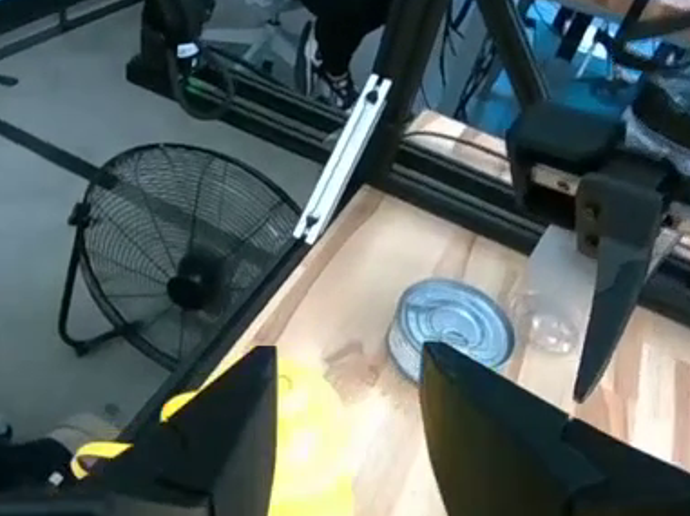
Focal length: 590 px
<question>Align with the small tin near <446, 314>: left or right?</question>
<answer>right</answer>
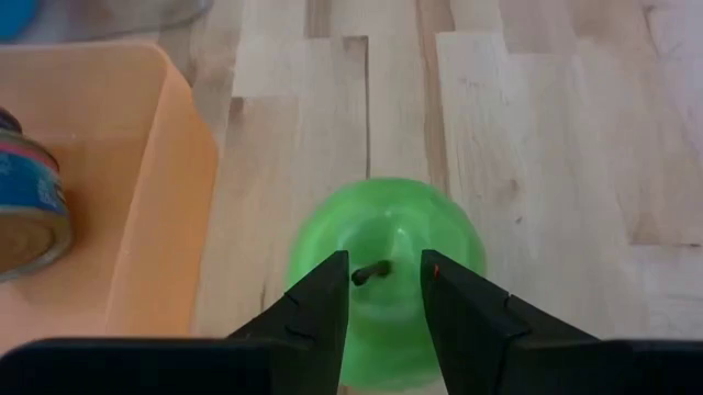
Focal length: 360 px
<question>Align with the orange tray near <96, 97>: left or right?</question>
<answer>left</answer>
